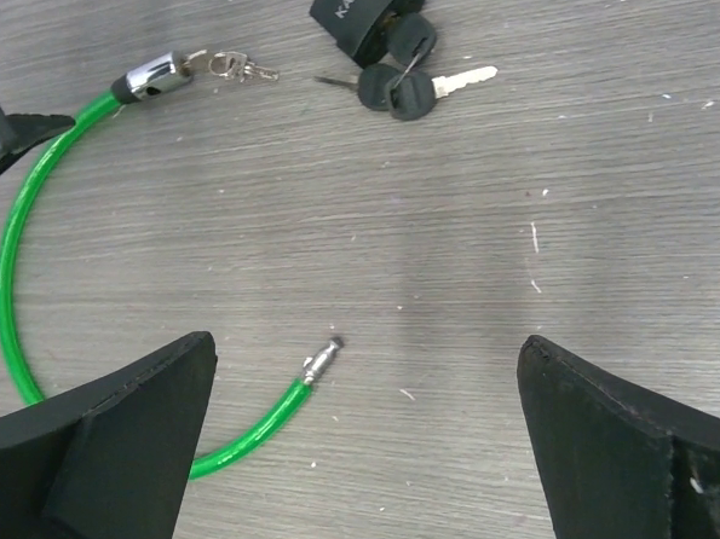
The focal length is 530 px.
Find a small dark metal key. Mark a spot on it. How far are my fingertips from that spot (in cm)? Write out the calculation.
Where the fingertips would meet: pixel (361, 346), depth ≈ 14.9 cm
Small dark metal key: pixel (412, 38), depth ≈ 29.0 cm
Ahead = object depth - fingertip depth = 29.0 - 14.9 = 14.1 cm
Right of the fingertips ≈ 2.5 cm
Down from the fingertips ≈ -15.4 cm
Straight-line distance = sqrt(ahead^2 + right^2 + down^2) = sqrt(14.1^2 + 2.5^2 + (-15.4)^2) = 21.0 cm
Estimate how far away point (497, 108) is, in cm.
29.2
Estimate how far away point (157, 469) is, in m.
0.112
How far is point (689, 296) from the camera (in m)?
0.257
